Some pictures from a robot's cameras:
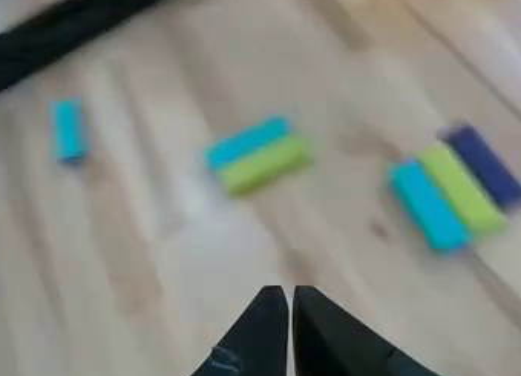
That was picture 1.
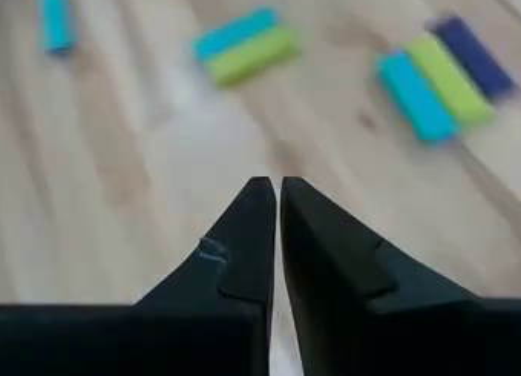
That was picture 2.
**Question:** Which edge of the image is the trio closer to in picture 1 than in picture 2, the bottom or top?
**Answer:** bottom

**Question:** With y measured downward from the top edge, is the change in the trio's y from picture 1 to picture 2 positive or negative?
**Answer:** negative

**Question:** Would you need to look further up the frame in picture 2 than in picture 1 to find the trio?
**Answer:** yes

